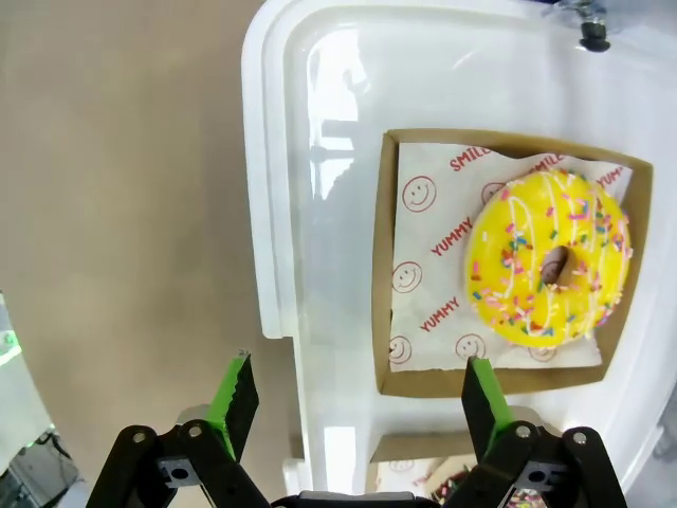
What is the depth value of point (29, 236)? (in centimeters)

around 21.5 cm

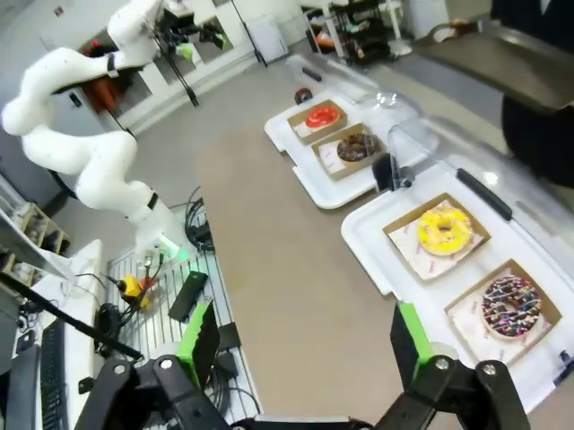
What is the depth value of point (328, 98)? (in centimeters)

around 92.1 cm

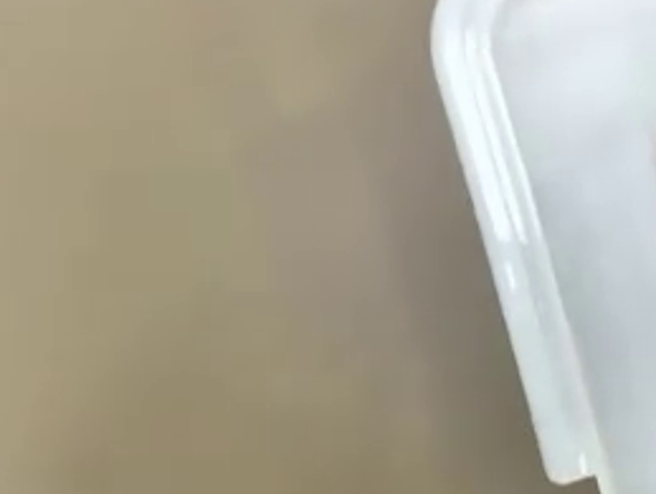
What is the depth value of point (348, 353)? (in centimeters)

around 31.6 cm

